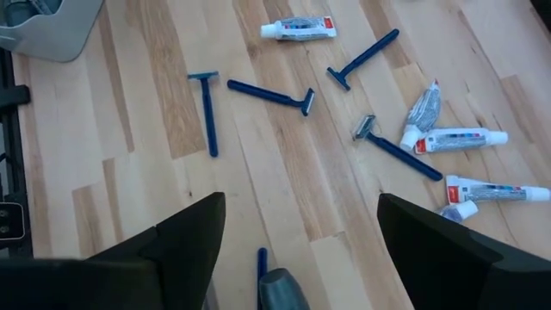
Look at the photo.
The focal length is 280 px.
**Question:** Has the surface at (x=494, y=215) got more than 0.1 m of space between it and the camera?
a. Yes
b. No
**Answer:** a.

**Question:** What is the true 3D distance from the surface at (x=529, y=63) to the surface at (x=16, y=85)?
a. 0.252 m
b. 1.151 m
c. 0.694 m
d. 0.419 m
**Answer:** c.

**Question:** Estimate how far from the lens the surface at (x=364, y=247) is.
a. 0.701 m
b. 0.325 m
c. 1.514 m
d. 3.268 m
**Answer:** b.

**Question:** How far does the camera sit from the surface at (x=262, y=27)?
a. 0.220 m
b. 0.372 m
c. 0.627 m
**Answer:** b.

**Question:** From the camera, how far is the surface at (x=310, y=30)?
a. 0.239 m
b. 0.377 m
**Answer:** b.

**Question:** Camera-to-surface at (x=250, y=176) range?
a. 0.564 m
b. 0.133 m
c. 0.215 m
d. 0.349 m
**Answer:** d.

